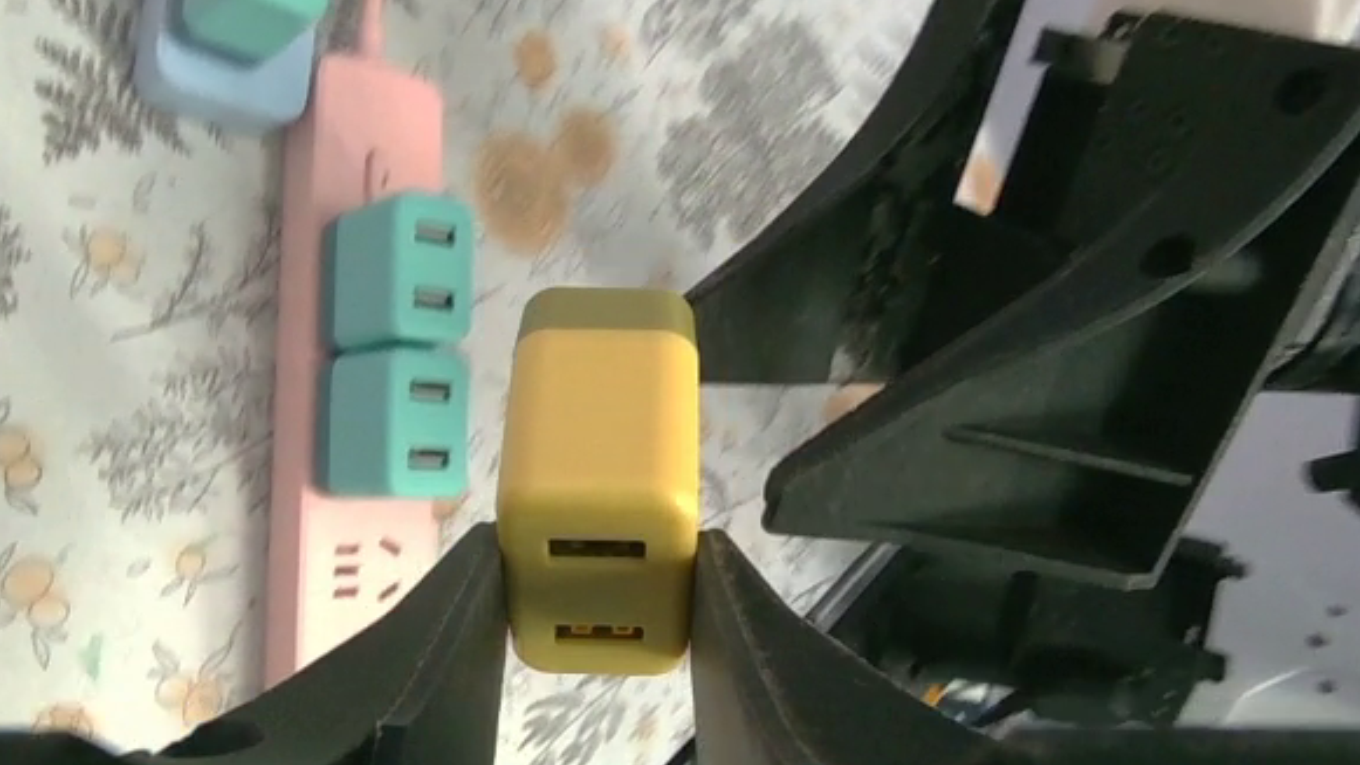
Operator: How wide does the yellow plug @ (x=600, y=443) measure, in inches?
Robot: approximately 1.0 inches
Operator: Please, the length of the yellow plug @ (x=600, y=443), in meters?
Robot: approximately 0.055 meters
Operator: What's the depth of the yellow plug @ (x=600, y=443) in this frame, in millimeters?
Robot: approximately 128 millimeters
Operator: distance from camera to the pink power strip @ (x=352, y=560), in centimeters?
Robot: approximately 30.0 centimeters
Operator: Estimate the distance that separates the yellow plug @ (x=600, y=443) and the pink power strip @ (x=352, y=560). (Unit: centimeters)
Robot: approximately 19.3 centimeters
